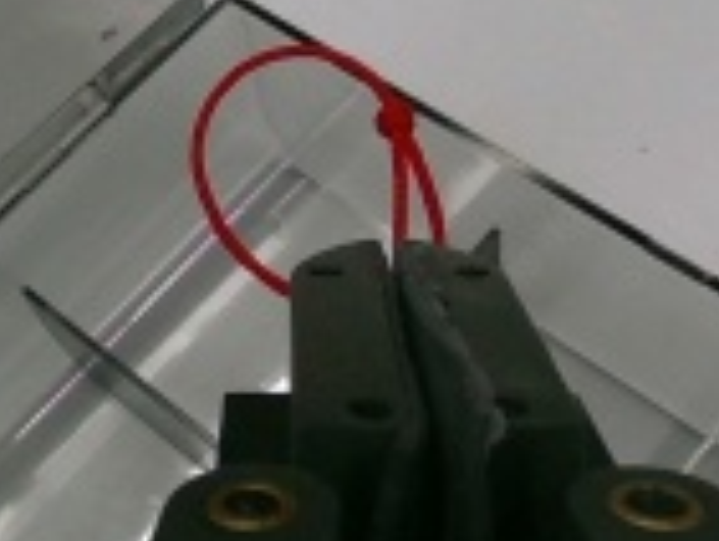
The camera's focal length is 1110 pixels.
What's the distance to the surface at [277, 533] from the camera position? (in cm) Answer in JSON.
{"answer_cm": 7.1}
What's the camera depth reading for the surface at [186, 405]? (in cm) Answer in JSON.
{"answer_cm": 20.7}
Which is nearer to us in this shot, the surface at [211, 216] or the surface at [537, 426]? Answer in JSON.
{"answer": "surface at [537, 426]"}
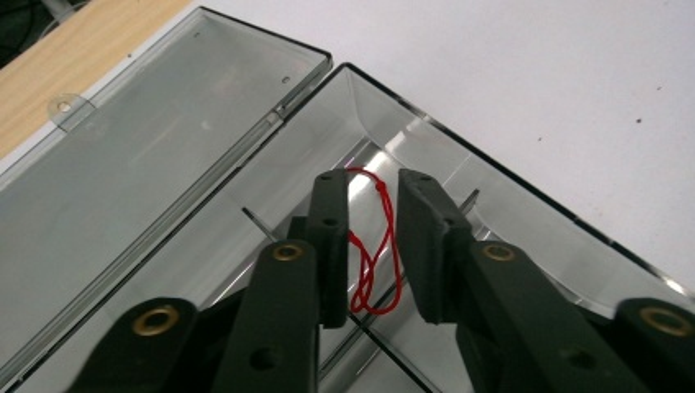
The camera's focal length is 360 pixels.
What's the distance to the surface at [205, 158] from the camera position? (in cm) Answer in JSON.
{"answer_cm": 17.2}
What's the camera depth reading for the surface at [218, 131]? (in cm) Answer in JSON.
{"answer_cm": 17.6}
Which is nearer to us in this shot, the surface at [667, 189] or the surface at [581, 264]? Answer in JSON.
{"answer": "surface at [581, 264]"}
